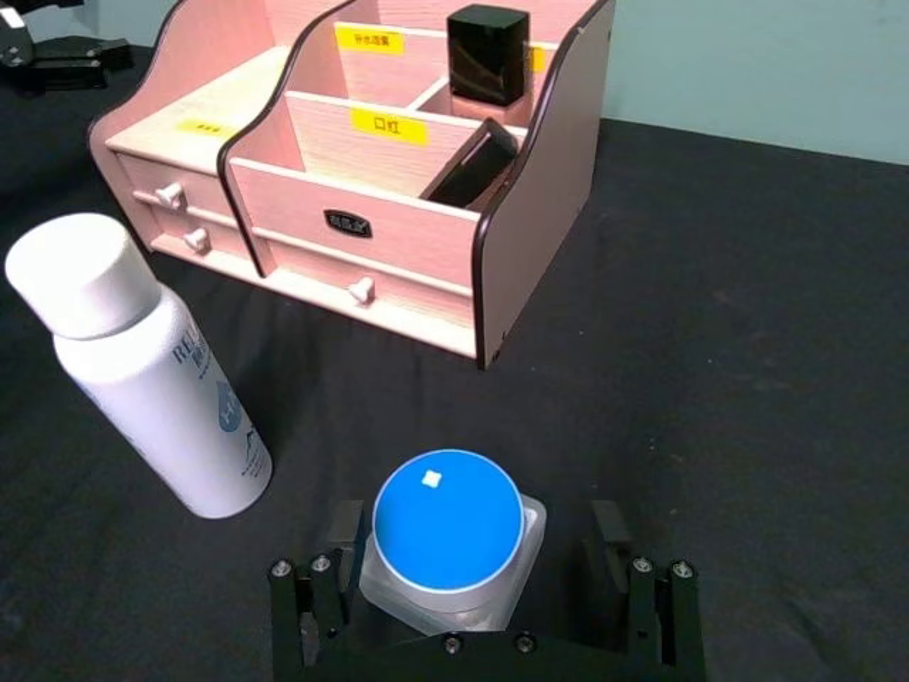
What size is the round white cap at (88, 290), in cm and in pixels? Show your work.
Physical size ≈ 4.1 cm
Edge pixels: (47, 221), (113, 331)
Size in the image = sqrt((113 - 47)^2 + (331 - 221)^2) = 128 px
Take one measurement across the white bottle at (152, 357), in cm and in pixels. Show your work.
Physical size ≈ 4.2 cm
Edge pixels: (96, 402), (194, 324)
Size in the image = sqrt((194 - 96)^2 + (402 - 324)^2) = 125 px
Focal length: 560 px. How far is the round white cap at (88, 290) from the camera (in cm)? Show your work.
Depth = focal length * physical size / size in the image = 560 * 4.1 / 128 = 17.9 cm
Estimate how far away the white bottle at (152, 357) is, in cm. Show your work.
Depth = focal length * physical size / size in the image = 560 * 4.2 / 125 = 18.8 cm
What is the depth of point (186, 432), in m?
0.217
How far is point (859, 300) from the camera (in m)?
0.330
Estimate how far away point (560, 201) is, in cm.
34.9
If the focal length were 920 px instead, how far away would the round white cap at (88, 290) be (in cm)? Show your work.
Depth = focal length * physical size / size in the image = 920 * 4.1 / 128 = 29.5 cm
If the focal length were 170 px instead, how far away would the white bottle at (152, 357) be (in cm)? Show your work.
Depth = focal length * physical size / size in the image = 170 * 4.2 / 125 = 5.7 cm
